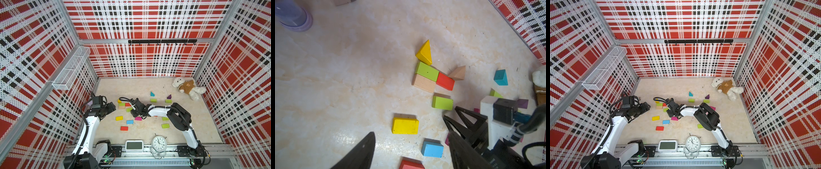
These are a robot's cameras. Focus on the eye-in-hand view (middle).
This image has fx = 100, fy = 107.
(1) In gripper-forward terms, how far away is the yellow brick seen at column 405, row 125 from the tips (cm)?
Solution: 9.1 cm more.
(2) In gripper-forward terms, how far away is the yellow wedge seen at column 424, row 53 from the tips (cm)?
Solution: 16.8 cm more.
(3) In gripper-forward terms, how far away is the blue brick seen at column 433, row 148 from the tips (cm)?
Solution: 8.5 cm more.
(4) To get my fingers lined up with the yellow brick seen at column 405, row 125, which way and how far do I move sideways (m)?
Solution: That's 0.015 m left.
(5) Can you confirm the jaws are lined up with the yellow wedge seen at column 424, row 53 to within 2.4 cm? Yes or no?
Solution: No
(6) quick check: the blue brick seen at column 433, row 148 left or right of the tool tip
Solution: Right.
